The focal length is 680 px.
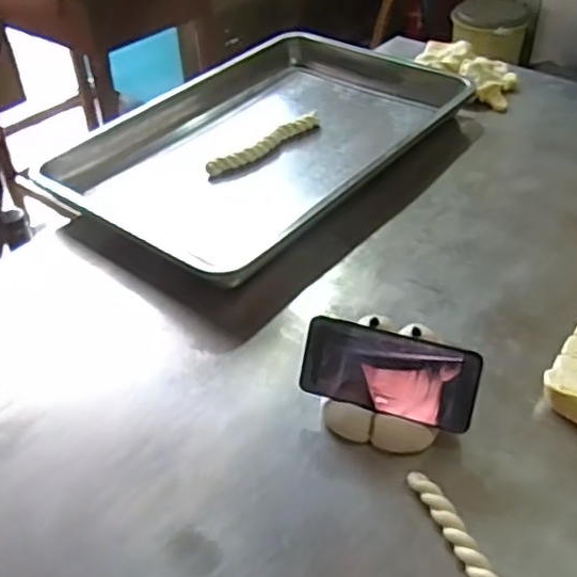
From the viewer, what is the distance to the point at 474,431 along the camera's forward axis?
659 mm

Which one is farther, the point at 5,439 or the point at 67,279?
the point at 67,279

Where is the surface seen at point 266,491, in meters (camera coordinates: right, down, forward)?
(-0.020, 0.182, 0.621)

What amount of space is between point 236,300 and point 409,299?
0.21m

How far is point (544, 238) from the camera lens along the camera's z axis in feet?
2.79

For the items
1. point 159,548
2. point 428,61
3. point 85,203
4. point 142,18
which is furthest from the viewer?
point 142,18

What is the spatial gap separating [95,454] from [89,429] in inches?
1.48

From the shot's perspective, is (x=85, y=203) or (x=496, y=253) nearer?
(x=496, y=253)

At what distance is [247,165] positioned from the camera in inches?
41.40

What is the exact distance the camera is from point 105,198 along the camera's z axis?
99.3 centimetres

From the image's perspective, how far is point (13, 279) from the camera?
0.88m

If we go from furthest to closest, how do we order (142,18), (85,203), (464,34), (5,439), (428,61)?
(464,34)
(142,18)
(428,61)
(85,203)
(5,439)

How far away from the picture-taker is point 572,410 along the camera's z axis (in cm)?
64.4

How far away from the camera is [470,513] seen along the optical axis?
599mm

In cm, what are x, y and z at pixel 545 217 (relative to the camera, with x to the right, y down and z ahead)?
(33.5, -9.4, 88.4)

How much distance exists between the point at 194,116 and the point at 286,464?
0.72 meters

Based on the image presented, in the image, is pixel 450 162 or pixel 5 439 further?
pixel 450 162

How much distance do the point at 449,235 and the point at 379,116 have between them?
1.115 ft

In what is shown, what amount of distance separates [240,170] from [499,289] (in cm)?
44.7

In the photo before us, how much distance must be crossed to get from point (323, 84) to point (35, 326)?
0.71 meters

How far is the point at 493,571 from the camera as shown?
1.782 ft

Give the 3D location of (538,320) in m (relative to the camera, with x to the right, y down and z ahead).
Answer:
(0.276, 0.035, 0.756)

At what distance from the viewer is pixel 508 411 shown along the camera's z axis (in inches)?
26.61
